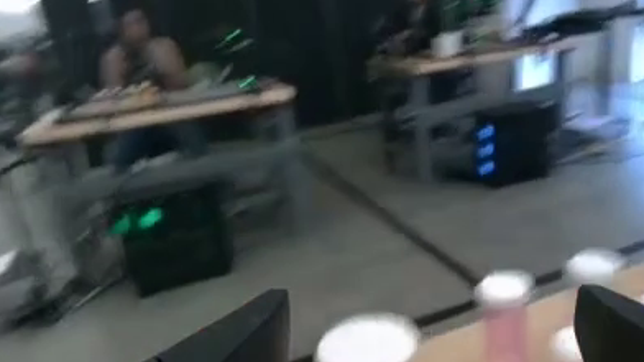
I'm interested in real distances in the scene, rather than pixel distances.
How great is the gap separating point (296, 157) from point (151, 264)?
922 millimetres

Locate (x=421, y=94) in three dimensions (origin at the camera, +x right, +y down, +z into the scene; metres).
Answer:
(0.597, -0.509, 3.157)

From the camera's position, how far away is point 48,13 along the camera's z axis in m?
3.261

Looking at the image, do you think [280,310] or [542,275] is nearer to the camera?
[280,310]

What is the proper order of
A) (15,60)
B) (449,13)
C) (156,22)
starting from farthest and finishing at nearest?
(156,22), (449,13), (15,60)

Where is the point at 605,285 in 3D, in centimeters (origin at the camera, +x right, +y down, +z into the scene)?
(15.1, 5.5, 26.4)

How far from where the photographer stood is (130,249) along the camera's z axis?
254.9 centimetres

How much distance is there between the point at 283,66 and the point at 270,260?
175.2cm

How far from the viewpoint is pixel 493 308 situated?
26.3 centimetres

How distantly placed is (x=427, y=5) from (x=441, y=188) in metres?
1.138

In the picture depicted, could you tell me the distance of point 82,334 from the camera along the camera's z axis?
2.315 metres

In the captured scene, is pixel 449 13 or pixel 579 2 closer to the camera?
pixel 449 13

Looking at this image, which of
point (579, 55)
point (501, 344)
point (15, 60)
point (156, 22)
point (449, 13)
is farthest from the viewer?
point (579, 55)

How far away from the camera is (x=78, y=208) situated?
2737 mm

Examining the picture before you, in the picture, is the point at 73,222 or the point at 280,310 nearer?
the point at 280,310

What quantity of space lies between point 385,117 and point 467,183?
72.4cm

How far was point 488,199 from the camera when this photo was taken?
3043 mm

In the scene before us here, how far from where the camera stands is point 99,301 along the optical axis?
258.2cm

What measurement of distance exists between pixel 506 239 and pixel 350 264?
0.785 metres

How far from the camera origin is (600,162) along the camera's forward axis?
11.082 feet

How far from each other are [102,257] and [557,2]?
3.549 metres

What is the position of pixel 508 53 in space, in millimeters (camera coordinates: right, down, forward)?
(1149, -782, 3214)

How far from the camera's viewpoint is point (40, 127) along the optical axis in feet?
8.215
